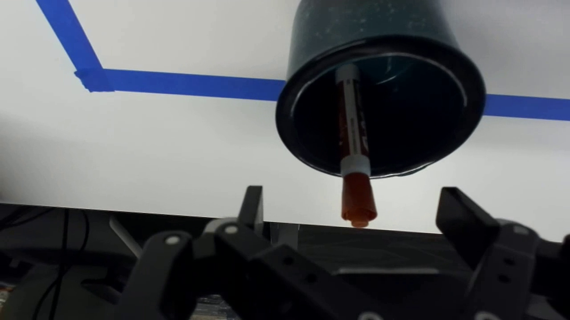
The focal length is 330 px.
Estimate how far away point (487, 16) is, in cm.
20.8
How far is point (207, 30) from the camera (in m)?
0.234
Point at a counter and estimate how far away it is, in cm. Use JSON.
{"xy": [169, 142], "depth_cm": 33.9}
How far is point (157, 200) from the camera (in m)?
0.439
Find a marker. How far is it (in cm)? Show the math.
Location: (354, 129)
Opposite edges: (341, 146), (368, 145)
Size in pixels = sqrt((368 - 341)^2 + (146 - 145)^2) = 27 px
True size: about 1.5 cm
Depth = focal length * true size / size in pixels = 330 * 1.5 / 27 = 18.3 cm
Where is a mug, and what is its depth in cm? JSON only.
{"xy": [374, 22], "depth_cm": 13.9}
